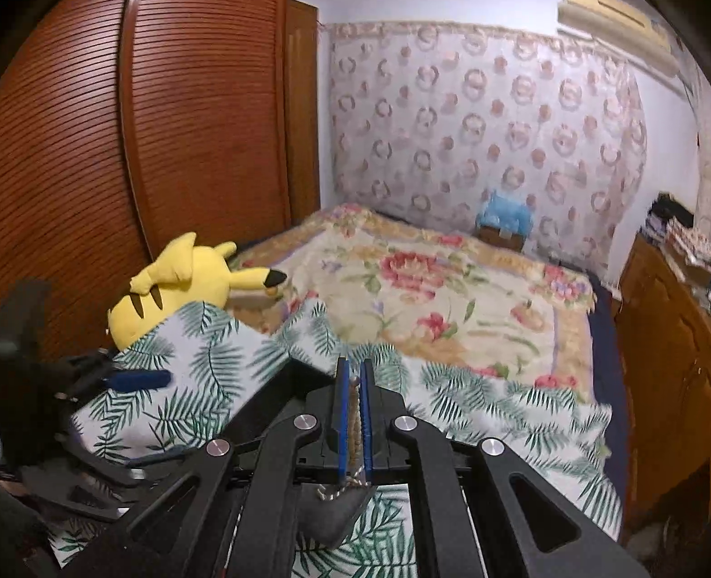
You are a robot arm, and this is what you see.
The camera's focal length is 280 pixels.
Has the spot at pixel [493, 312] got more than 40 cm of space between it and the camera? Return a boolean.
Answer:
true
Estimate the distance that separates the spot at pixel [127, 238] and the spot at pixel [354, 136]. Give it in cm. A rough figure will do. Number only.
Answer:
176
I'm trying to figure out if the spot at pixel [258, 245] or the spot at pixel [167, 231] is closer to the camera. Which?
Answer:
spot at pixel [167, 231]
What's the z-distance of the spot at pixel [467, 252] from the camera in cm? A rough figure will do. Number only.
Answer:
114
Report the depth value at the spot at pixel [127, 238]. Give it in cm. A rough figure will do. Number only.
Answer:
70
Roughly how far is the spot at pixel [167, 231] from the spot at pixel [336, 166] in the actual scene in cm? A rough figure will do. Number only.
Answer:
165
